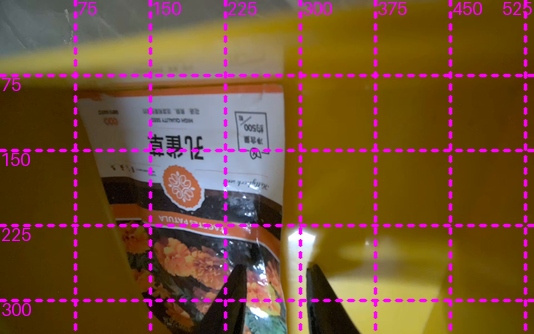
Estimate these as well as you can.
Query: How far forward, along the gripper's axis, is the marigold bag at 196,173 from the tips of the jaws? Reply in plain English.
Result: Still 0.9 in.
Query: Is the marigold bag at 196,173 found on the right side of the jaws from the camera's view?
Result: nope
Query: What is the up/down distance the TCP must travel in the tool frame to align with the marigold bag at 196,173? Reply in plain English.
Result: Shift 1.7 in up to line up.
